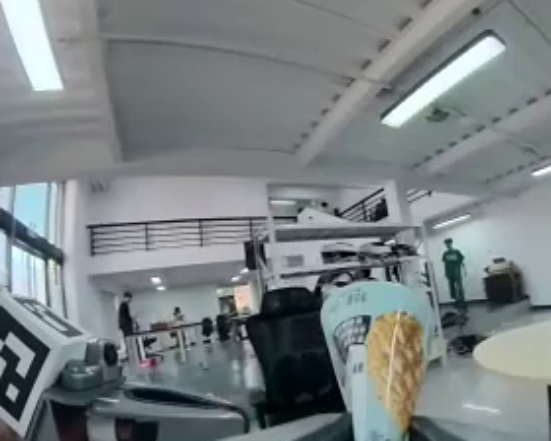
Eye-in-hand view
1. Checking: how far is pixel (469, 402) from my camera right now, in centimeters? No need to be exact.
169 cm.
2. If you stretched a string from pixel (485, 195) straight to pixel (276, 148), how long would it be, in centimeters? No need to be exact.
352 cm.
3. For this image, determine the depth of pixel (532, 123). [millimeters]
2329 mm.
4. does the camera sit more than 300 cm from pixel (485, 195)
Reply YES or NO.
YES.
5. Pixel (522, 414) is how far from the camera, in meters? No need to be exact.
1.24 m.
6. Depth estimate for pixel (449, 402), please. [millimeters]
1816 mm.
